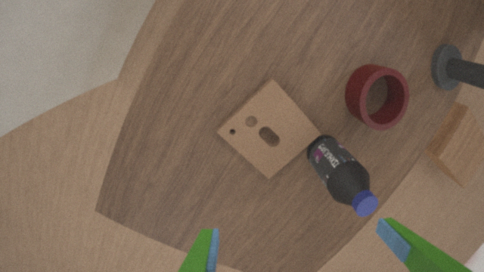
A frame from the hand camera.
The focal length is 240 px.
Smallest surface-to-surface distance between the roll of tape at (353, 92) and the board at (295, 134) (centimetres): 6
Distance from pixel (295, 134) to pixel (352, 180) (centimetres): 12
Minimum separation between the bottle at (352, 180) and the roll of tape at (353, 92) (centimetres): 5
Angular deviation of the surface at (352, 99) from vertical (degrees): 0
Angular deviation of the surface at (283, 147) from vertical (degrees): 89
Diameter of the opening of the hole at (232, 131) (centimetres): 1
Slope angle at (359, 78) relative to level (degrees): 90
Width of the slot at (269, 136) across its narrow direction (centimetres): 2
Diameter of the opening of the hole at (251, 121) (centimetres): 2
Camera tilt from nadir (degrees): 22
